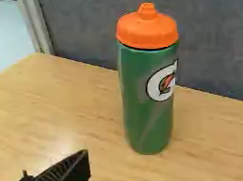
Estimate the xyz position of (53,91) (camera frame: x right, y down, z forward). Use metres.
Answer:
(-0.136, 0.004, 0.512)

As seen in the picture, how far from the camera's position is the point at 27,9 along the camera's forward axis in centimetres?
58.1

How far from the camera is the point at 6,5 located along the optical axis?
9.849ft

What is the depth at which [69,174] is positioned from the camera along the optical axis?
15.7 centimetres

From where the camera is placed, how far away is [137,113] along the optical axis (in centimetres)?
30.8

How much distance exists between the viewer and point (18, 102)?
1.610 ft

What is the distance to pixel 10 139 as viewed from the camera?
0.416 m

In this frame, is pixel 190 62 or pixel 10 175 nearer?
pixel 10 175

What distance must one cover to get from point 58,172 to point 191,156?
249 mm

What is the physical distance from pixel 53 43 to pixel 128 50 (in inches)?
16.36

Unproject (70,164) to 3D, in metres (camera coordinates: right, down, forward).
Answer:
(-0.035, 0.052, 0.166)

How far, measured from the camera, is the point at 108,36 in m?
0.537

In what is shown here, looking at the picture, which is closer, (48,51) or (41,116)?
(41,116)

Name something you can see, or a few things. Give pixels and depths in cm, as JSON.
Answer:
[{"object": "bottle", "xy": [147, 94], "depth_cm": 28.1}]

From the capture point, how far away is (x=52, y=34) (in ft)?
2.005

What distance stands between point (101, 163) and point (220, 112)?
246mm

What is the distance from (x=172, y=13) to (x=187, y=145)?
25.5 cm

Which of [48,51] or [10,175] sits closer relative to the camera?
[10,175]
